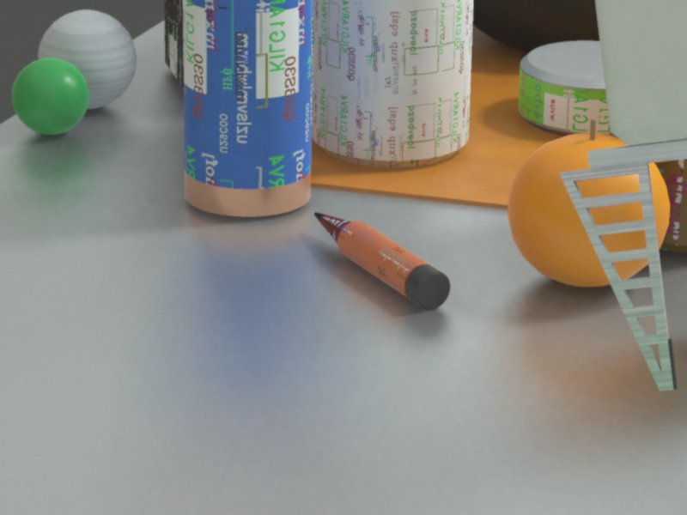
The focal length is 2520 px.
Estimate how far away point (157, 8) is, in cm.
445.7
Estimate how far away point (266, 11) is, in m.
1.253
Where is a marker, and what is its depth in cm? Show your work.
Pixel: (388, 261)
Edge pixels: (369, 272), (391, 240)
Size in pixels = sqrt((391 - 369)**2 + (272 - 240)**2) = 39 px
True size ~ 1.9 cm
Depth = focal length * true size / size in pixels = 2520 * 1.9 / 39 = 122.8 cm
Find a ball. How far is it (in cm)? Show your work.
Pixel: (50, 96)
Edge pixels: (50, 57), (50, 134)
Size in pixels = 134 - 57 = 77 px
True size ~ 4.2 cm
Depth = focal length * true size / size in pixels = 2520 * 4.2 / 77 = 137.5 cm
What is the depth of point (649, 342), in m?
0.857
